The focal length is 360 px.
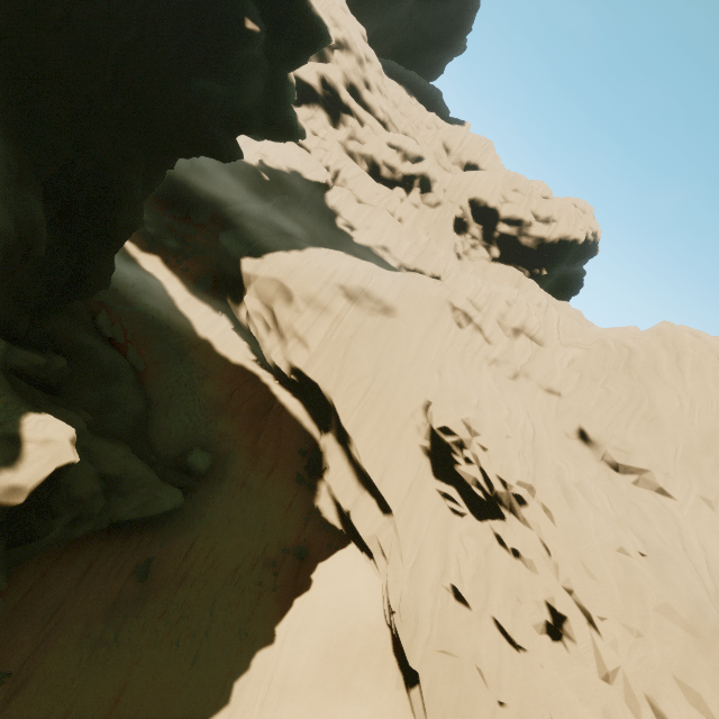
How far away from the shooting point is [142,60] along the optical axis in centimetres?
1154

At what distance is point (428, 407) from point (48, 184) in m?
18.8

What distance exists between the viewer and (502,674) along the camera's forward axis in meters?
14.7

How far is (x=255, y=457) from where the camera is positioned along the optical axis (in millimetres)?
21172

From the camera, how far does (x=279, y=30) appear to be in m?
13.6

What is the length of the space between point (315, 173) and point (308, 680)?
31.4m

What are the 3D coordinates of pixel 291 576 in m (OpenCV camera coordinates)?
(-3.45, 11.03, 18.23)

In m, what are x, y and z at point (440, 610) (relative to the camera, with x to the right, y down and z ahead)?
(3.71, 11.45, 16.39)

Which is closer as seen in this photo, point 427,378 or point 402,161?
point 427,378

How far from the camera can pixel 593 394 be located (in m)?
22.7

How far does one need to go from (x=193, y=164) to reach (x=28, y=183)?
2228cm

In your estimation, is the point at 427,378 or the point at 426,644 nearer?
the point at 426,644

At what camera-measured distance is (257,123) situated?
50.9ft

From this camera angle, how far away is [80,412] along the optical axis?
14.1m

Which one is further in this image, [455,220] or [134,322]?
[455,220]

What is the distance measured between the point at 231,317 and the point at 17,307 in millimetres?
16223

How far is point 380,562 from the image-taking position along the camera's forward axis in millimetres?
19125

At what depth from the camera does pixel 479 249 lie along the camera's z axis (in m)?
36.8

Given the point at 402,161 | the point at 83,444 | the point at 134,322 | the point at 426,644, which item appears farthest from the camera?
the point at 402,161

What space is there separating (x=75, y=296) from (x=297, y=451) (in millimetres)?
13744

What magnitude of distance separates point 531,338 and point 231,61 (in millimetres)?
23497

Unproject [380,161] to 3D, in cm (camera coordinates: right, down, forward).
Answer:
(199, -1898, 3441)

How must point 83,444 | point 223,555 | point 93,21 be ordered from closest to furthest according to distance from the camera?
point 93,21
point 83,444
point 223,555
